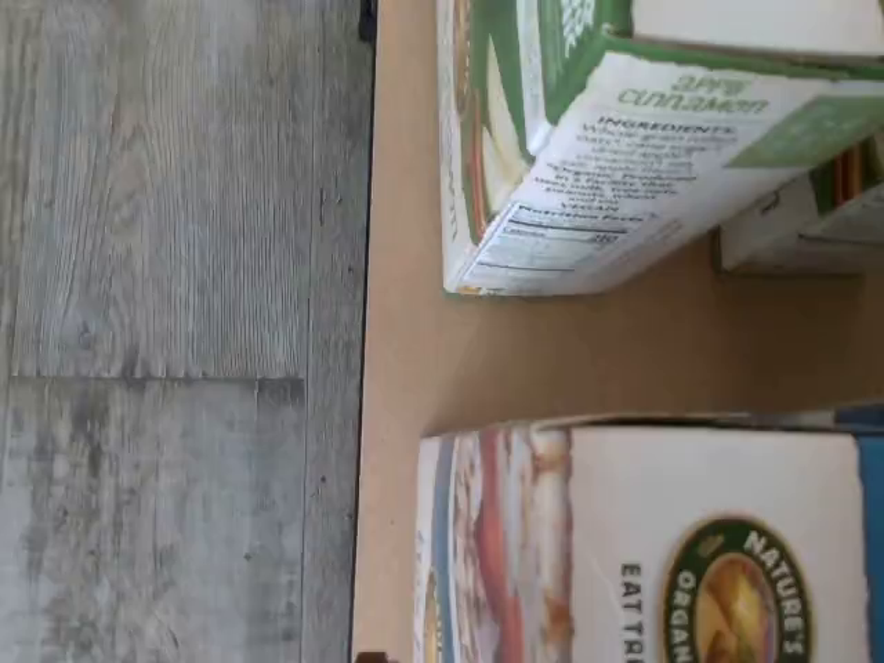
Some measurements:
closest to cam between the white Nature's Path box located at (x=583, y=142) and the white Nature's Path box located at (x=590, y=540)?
The white Nature's Path box located at (x=590, y=540).
